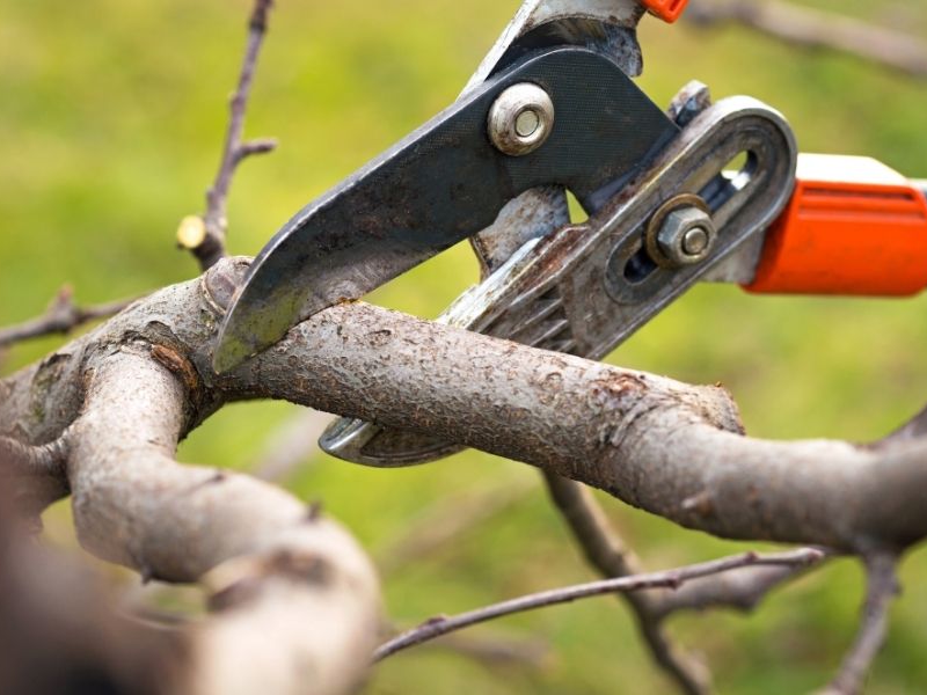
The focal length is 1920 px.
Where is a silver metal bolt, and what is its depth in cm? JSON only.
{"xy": [520, 119], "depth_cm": 44.4}
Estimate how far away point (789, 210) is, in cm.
48.8
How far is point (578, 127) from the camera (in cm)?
45.9
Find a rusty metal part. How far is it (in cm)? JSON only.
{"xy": [612, 260], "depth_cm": 46.9}
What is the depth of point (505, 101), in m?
0.442
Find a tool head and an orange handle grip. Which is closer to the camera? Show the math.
Tool head: at (446, 192), depth: about 44.5 cm
Orange handle grip: at (851, 233), depth: about 49.5 cm
Depths: 44.5 < 49.5
Answer: tool head
